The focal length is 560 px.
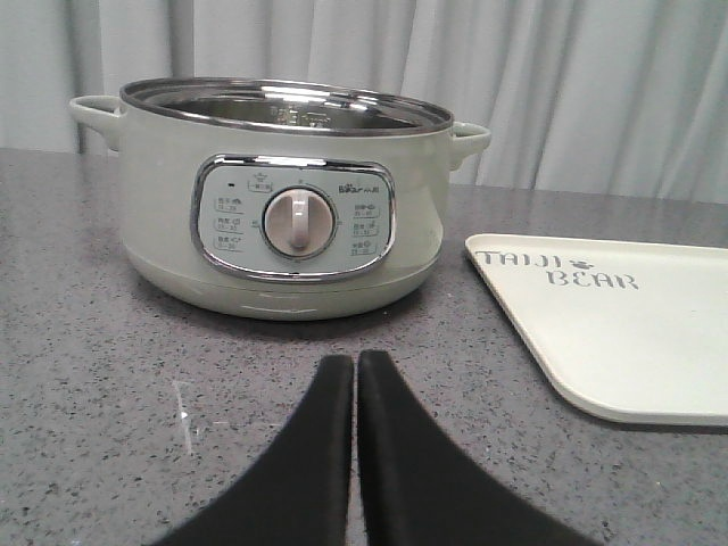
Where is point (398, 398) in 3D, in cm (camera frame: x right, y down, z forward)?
(0.8, 2.5, 9.4)

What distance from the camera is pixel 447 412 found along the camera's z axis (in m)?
0.306

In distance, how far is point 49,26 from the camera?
2.269 ft

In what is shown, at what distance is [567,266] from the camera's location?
506 mm

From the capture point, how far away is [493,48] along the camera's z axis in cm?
72.8

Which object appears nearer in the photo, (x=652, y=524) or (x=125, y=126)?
(x=652, y=524)

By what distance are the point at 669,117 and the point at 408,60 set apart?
14.59 inches

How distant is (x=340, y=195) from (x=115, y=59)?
1.715 feet

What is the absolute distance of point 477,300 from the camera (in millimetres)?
439

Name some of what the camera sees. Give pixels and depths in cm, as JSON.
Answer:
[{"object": "round dial", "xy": [297, 220], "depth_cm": 30.6}]

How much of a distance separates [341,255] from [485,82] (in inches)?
19.92

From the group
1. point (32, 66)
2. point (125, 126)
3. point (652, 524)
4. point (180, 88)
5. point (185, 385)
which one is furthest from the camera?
point (32, 66)

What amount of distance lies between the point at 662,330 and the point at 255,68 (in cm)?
55.1

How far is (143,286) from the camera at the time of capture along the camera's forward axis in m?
0.411

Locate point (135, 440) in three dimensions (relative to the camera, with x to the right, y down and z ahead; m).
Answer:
(-0.099, 0.090, 0.266)

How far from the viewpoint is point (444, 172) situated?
0.385m

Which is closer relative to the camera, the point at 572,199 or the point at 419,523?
the point at 419,523

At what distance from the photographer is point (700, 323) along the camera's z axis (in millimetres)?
421
